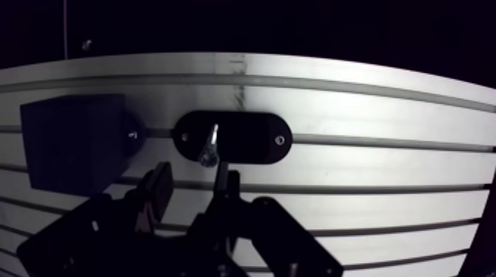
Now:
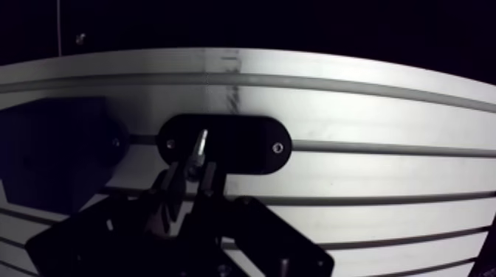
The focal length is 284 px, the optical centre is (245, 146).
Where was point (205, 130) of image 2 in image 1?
[216, 124]
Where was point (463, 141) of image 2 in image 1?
[449, 136]
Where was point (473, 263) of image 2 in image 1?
[465, 254]
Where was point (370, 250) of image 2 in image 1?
[365, 237]
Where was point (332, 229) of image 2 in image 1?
[329, 216]
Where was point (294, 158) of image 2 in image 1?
[294, 150]
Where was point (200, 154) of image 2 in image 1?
[213, 143]
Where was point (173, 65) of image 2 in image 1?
[187, 67]
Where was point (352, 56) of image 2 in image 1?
[345, 59]
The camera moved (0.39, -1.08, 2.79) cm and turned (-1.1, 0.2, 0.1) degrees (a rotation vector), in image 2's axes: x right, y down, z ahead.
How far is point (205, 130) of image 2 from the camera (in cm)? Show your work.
In image 1: (216, 124)
Lens distortion: small
Corrected for the turn = (216, 124) rotated by (1.1, -0.2, -0.1) degrees = (215, 119)
Shift in y = 119 - 130 = -11 px
Pixels from centre = 119 - 146 = -27 px
Depth = (focal length · move down - pixels from centre · move ahead) / shift = (284 · (-1.08) - (-27) · 2.79) / (-11) = (-306.72 - (-75.33)) / (-11) = -231.39 / (-11) = 21.0 cm
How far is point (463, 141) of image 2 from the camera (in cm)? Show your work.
In image 1: (449, 136)
Lens distortion: too large to triangulate
Estimated depth ≈ 22.0 cm
